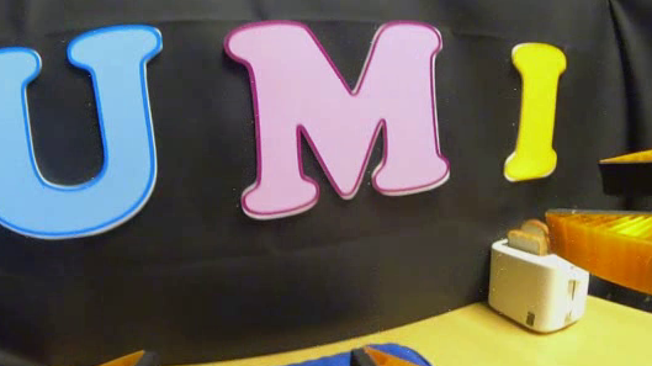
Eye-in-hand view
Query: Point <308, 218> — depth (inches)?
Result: 24.0
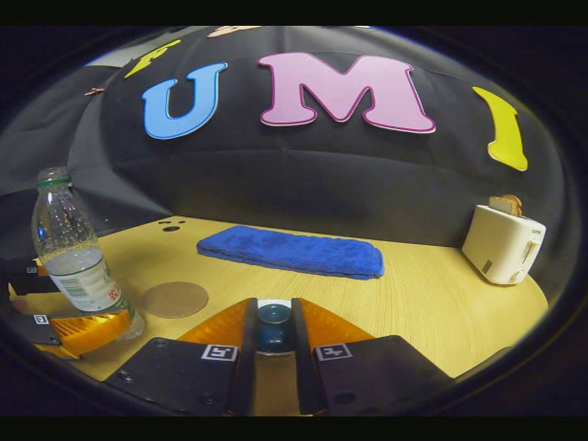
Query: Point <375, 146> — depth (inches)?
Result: 14.1
